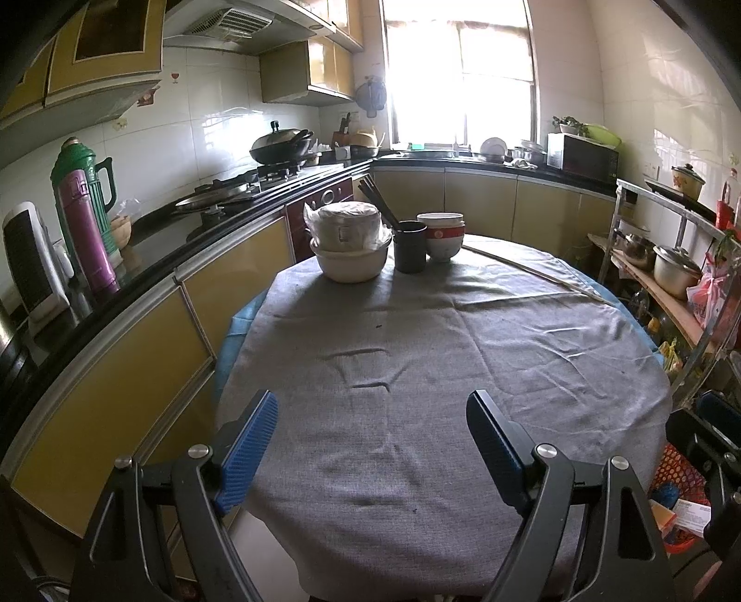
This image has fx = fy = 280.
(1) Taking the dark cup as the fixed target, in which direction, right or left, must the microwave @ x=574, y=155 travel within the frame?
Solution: left
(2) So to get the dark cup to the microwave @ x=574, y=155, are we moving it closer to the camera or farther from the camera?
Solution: farther
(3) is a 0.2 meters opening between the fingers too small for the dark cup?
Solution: nope
